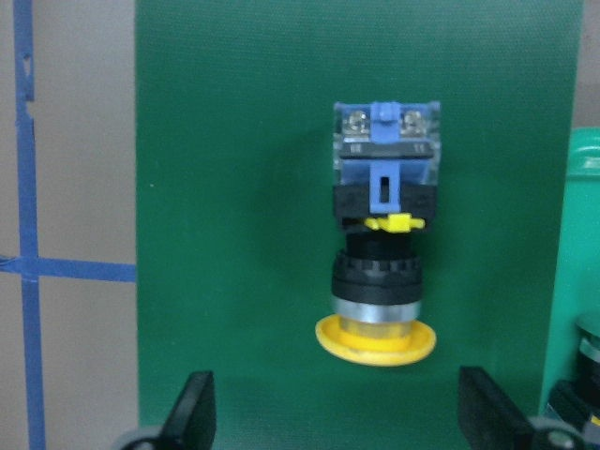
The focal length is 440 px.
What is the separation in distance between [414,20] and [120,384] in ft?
0.768

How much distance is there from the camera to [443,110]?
15.0 centimetres

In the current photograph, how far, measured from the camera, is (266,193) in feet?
0.517

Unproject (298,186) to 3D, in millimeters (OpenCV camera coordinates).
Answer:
(-1, -14, 156)

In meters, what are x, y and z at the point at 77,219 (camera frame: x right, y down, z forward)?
(-0.121, -0.003, 0.235)

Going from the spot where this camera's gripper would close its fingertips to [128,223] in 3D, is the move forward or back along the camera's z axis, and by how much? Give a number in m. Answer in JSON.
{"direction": "forward", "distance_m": 0.073}

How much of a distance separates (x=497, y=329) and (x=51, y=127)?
233 millimetres

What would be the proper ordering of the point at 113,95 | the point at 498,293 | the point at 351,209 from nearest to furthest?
the point at 351,209 → the point at 498,293 → the point at 113,95

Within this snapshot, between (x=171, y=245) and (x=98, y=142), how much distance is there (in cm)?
10.3

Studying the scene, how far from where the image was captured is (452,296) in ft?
0.515

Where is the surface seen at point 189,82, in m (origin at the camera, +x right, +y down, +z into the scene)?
(-0.040, -0.050, 0.155)

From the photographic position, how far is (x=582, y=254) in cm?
21.8

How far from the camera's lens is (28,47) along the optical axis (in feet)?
0.739

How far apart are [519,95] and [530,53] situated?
0.045 feet

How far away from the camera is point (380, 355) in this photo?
13.3 centimetres

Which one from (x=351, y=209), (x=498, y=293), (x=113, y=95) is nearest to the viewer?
(x=351, y=209)

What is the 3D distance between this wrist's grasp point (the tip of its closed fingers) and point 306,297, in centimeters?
3.2

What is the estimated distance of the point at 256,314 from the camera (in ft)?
0.535

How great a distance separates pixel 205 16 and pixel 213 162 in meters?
0.051

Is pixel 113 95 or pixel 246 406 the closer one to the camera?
pixel 246 406

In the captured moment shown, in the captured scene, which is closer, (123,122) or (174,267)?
(174,267)

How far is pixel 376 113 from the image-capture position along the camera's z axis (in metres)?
0.131

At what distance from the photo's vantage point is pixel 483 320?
0.157m

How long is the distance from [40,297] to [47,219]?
4.4cm

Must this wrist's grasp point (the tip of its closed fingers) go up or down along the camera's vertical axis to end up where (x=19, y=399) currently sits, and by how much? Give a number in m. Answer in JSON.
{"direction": "down", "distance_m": 0.044}

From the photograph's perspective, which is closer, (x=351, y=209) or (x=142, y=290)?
(x=351, y=209)

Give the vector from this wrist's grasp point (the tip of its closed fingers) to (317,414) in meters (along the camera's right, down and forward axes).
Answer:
(-0.006, 0.015, 0.006)
